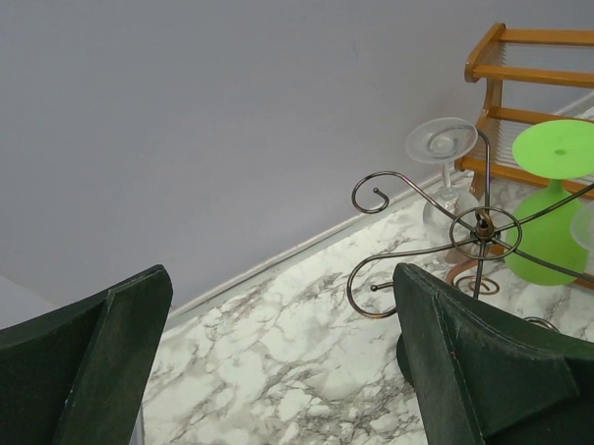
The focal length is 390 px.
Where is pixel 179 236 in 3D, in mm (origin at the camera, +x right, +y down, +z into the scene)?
(-212, 25, 695)

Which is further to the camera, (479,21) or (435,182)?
(435,182)

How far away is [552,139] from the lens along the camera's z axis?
1.121 ft

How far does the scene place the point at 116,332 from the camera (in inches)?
4.10

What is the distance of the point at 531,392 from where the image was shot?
2.47 inches

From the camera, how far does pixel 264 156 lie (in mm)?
647

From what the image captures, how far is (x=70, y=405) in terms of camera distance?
0.084m

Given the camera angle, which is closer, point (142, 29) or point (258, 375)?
point (142, 29)

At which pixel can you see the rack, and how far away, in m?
[484, 230], 0.320 m

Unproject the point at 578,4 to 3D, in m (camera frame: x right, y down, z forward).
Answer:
(0.488, -0.378, 0.659)

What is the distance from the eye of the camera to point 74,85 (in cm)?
48.1

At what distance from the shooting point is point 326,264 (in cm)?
75.5

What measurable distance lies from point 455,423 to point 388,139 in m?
0.663

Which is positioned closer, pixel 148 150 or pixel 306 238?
pixel 148 150

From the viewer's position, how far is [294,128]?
0.631 m

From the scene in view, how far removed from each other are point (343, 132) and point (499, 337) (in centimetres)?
61.9

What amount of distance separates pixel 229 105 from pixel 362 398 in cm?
48.2

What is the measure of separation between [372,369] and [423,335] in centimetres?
52.8
